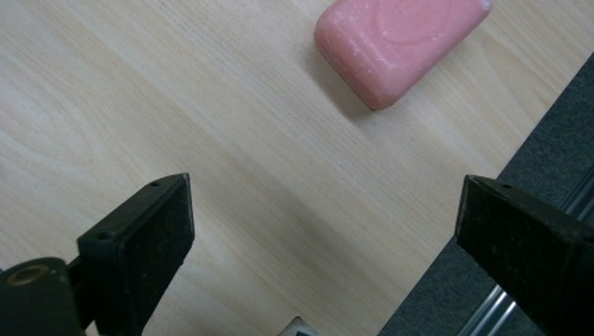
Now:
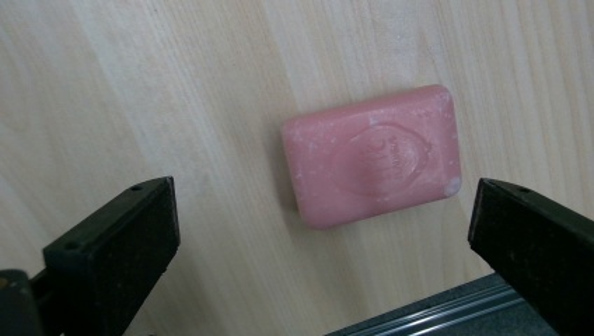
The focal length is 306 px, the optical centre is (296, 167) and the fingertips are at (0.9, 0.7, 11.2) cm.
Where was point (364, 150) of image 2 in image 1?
[397, 2]
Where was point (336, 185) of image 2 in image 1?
[392, 43]
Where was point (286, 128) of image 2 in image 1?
[323, 18]
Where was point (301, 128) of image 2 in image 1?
[337, 8]
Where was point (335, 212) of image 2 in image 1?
[403, 70]
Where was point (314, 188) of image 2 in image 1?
[374, 53]
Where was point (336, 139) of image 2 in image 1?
[369, 3]
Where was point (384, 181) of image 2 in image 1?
[429, 19]
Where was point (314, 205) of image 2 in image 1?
[382, 70]
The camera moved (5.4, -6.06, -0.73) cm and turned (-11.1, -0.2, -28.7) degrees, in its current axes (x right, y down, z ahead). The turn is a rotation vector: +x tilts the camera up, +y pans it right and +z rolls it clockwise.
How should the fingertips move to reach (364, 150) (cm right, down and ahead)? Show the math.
Match in image 1: (397, 2)
Lens distortion: small
Corrected for the turn = (397, 2) rotated by (11.1, 0.2, 28.7) degrees = (500, 0)
Parallax in y = 0 − 150 = -150 px
Pixels from centre = 0 − 167 = -167 px
Depth = (focal length × move down − pixels from centre × move ahead) / parallax = (306 × (-6.06) − (-167) × (-0.73)) / (-150) = (-1854.36 − 121.91) / (-150) = -1976.27 / (-150) = 13.2 cm
Right of the camera = (x − centre x) × depth / focal length = (364 − 296) × 13.2 / 306 = 2.9 cm
Down from the camera = (y − centre y) × depth / focal length = (150 − 167) × 13.2 / 306 = -0.7 cm
From the fingertips = (right, down, depth) − fingertips = (2.9, -0.7, 13.2) − (0.9, 0.7, 11.2) = (2.0, -1.4, 2.0) cm
Between the fingers? no
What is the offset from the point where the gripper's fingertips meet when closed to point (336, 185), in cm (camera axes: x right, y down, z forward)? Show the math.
Match in image 1: (392, 43)
Lens distortion: small
Corrected for the turn = (392, 43) rotated by (11.1, 0.2, 28.7) degrees = (469, 40)
Parallax in y = 40 − 185 = -145 px
Pixels from centre = 40 − 167 = -127 px
Depth = (focal length × move down − pixels from centre × move ahead) / parallax = (306 × (-6.06) − (-127) × (-0.73)) / (-145) = (-1854.36 − 92.71) / (-145) = -1947.07 / (-145) = 13.4 cm
Right of the camera = (x − centre x) × depth / focal length = (336 − 296) × 13.4 / 306 = 1.8 cm
Down from the camera = (y − centre y) × depth / focal length = (185 − 167) × 13.4 / 306 = 0.8 cm
From the fingertips = (right, down, depth) − fingertips = (1.8, 0.8, 13.4) − (0.9, 0.7, 11.2) = (0.9, 0.1, 2.2) cm
Between the fingers? no
